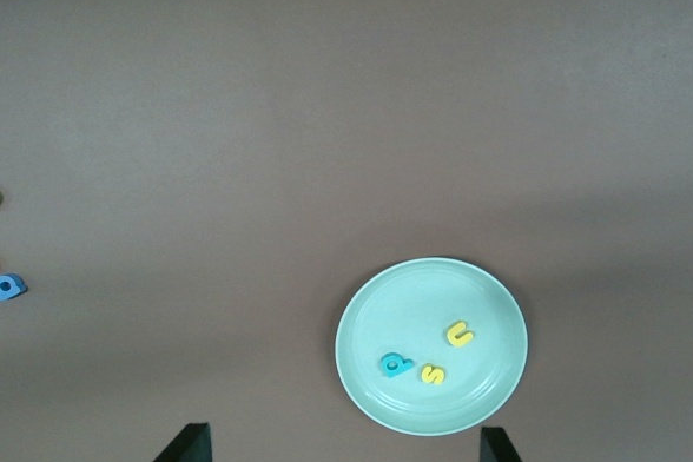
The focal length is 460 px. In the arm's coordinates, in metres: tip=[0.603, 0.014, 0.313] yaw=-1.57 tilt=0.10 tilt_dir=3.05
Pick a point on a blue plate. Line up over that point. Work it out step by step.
Blue plate: pixel (402, 312)
Spot straight below the gripper: (369, 262)
Gap right in the picture ≈ 0.035 m
Gap up in the picture ≈ -0.054 m
Picture right, in the arm's axes = (cos(yaw), sin(yaw)) = (cos(-1.57), sin(-1.57)) = (0.001, -1.000)
Picture up, in the arm's axes = (-sin(yaw), cos(yaw)) = (1.000, 0.001)
Move = gap right × picture right + gap up × picture up = 0.035 × (0.001, -1.000) + (-0.054) × (1.000, 0.001) = (-0.054, -0.035) m
Goal = tip + move = (0.603, 0.014) + (-0.054, -0.035) = (0.549, -0.021) m
Distance to move = √((-0.054)² + (-0.035)²) = 0.064 m
Lined up to begin with (within 0.02 m)? 0.064 ≥ 0.02, so no
